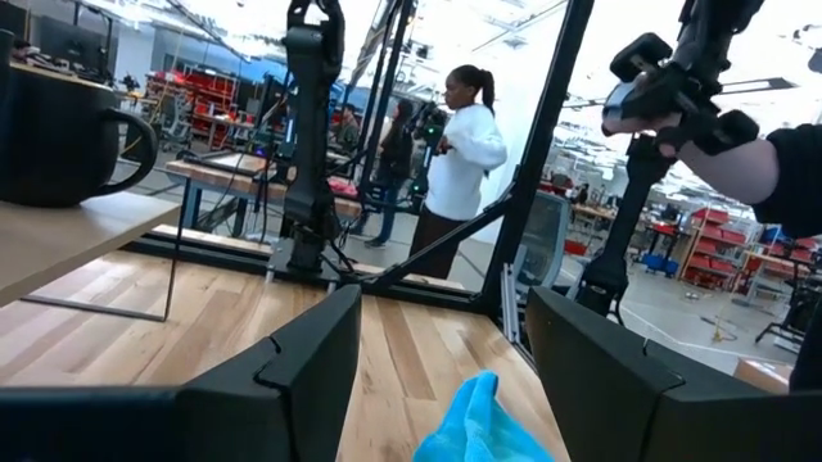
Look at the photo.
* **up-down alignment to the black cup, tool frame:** Up 29 millimeters.
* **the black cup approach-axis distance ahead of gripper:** 246 millimeters.
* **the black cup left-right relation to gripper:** Left.
